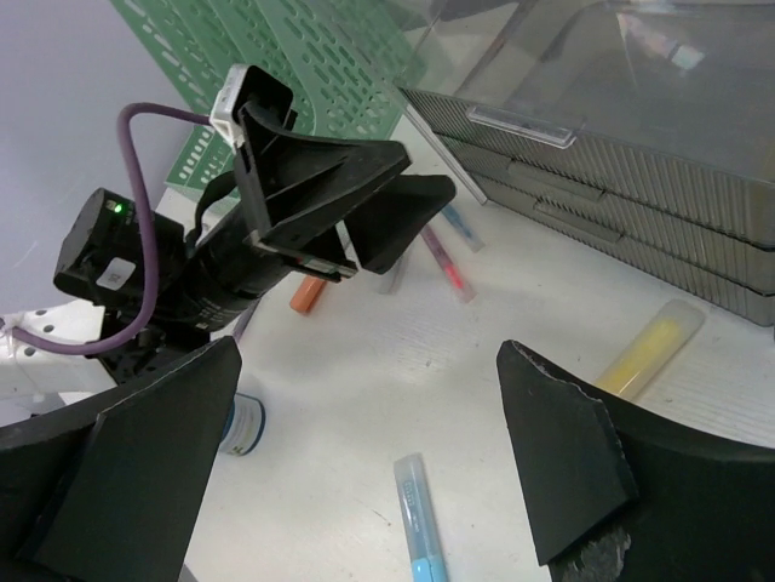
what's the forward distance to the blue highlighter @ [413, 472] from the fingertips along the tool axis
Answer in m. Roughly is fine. Close to 0.05 meters.
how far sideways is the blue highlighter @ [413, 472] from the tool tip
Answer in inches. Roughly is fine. Should be 1 inch to the right.
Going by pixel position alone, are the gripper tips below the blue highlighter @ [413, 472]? No.
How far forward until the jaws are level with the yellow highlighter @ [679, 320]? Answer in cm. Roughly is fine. 10 centimeters in the pointing direction.
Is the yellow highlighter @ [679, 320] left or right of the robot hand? It's right for the yellow highlighter @ [679, 320].
